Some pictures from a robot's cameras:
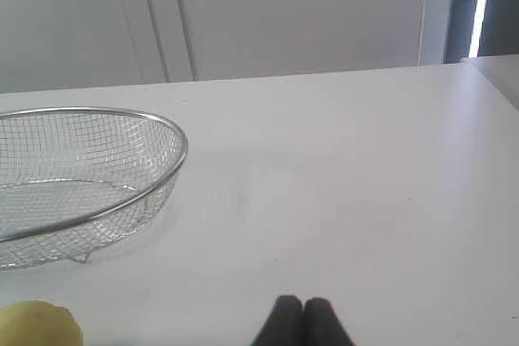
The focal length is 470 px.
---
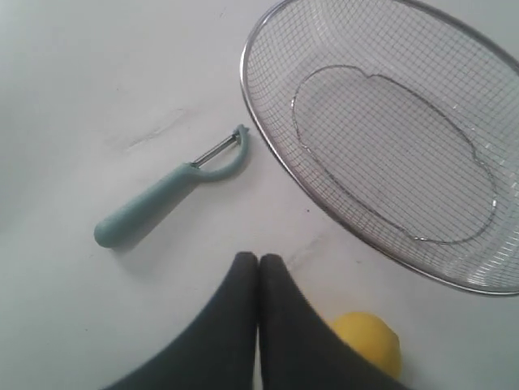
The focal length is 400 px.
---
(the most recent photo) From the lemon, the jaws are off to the left as seen in the photo.
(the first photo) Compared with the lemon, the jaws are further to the right in the image.
